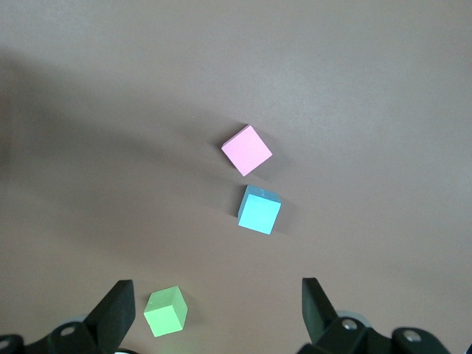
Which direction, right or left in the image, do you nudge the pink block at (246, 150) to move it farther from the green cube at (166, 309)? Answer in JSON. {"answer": "right"}
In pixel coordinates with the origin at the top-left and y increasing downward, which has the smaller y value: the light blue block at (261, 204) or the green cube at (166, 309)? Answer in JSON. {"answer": "the light blue block"}
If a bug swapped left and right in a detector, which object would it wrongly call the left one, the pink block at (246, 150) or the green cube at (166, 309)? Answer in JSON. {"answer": "the pink block"}
